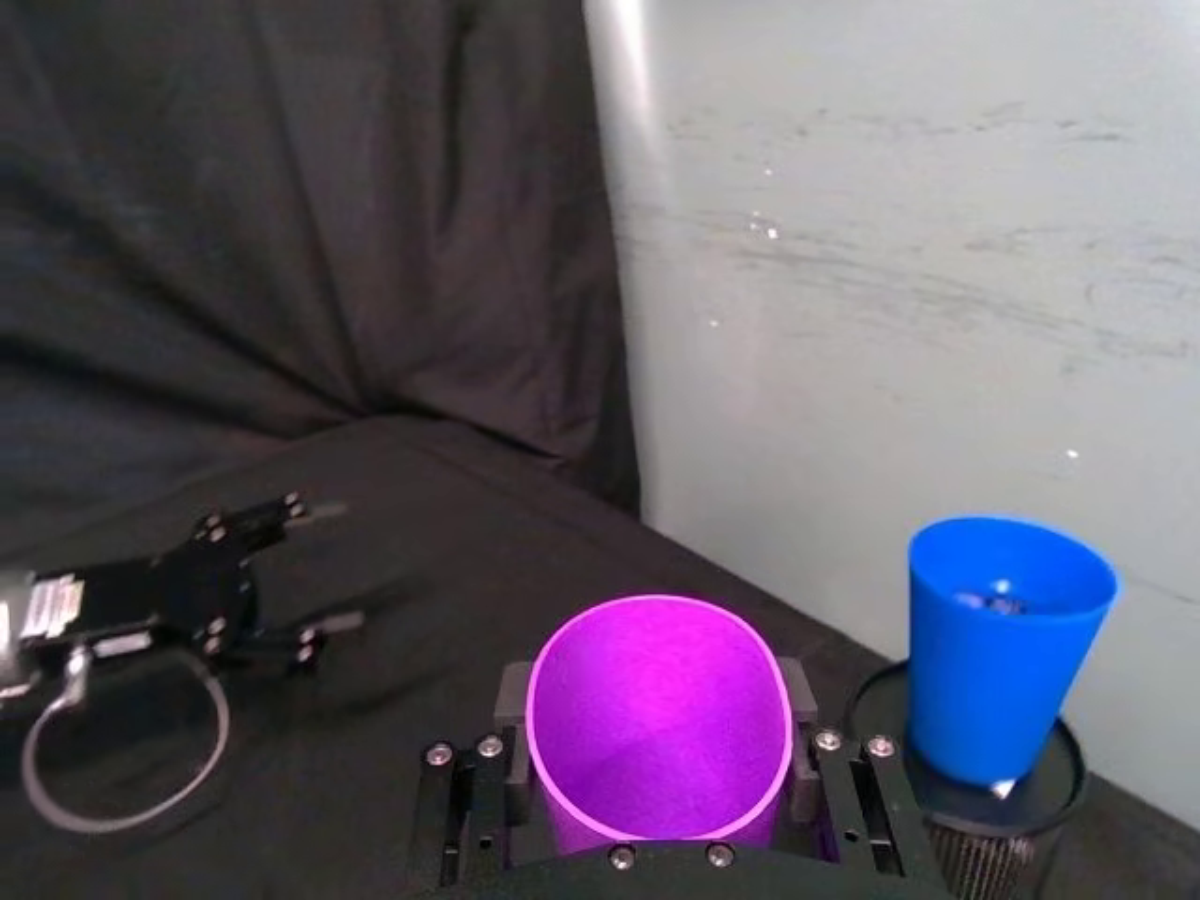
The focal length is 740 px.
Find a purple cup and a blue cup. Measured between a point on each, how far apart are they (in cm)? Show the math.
Purple cup: at (657, 704), depth ≈ 17.1 cm
Blue cup: at (1026, 647), depth ≈ 22.6 cm
Offset in the image plane ≈ 11.8 cm
Depth offset = 22.6 − 17.1 = 5.5 cm
Straight-line distance = √(offset in the image plane² + depth offset²) = √(11.8² + 5.5²) = 13.0 cm
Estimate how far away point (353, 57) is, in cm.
66.1
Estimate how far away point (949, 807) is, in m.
0.256
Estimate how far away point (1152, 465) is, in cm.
54.1
